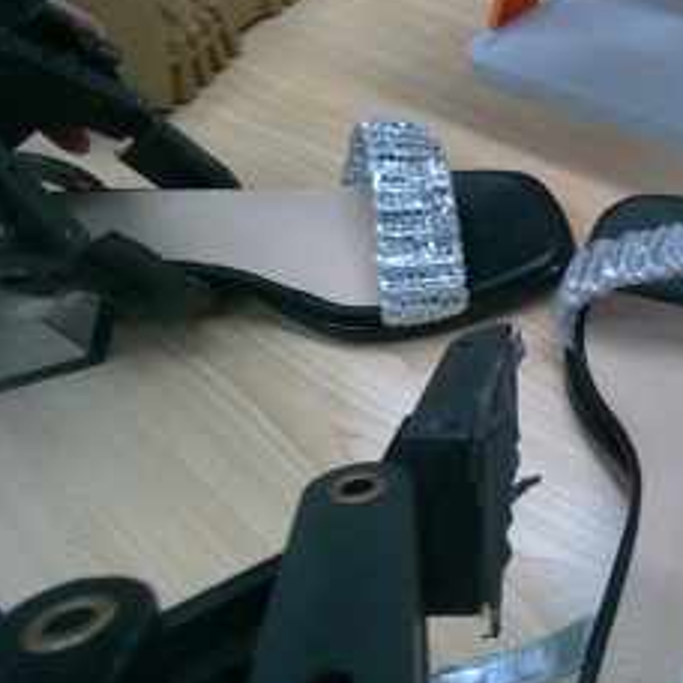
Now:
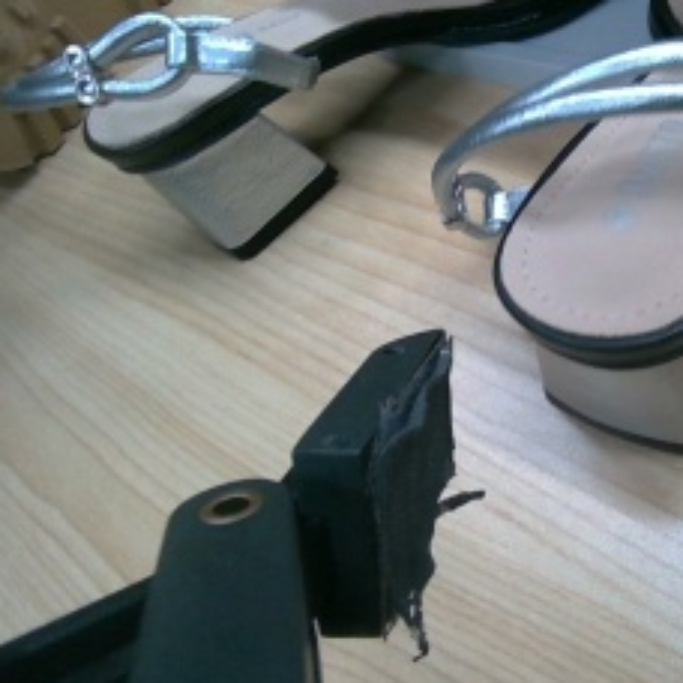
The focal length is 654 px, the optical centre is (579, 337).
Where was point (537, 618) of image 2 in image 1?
[584, 459]
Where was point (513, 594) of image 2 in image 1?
[568, 443]
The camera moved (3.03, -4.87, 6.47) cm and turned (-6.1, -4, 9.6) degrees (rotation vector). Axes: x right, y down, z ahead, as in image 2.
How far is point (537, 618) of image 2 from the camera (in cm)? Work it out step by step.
Match in image 1: (584, 459)
Lens distortion: small
Without the rotation = (584, 459) rotated by (6.1, 4, -9.6) degrees = (644, 382)
Parallax in y = 382 - 618 = -236 px
Pixels from centre = 382 - 337 = 45 px
Depth = (focal length × move down - pixels from centre × move ahead) / parallax = (654 × (-4.87) - 45 × 6.47) / (-236) = (-3184.98 - 291.15) / (-236) = -3476.13 / (-236) = 14.7 cm
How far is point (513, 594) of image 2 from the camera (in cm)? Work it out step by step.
Match in image 1: (568, 443)
Lens distortion: small
Without the rotation = (568, 443) rotated by (6.1, 4, -9.6) degrees = (625, 369)
Parallax in y = 369 - 594 = -225 px
Pixels from centre = 369 - 337 = 32 px
Depth = (focal length × move down - pixels from centre × move ahead) / parallax = (654 × (-4.87) - 32 × 6.47) / (-225) = (-3184.98 - 207.04) / (-225) = -3392.02 / (-225) = 15.1 cm
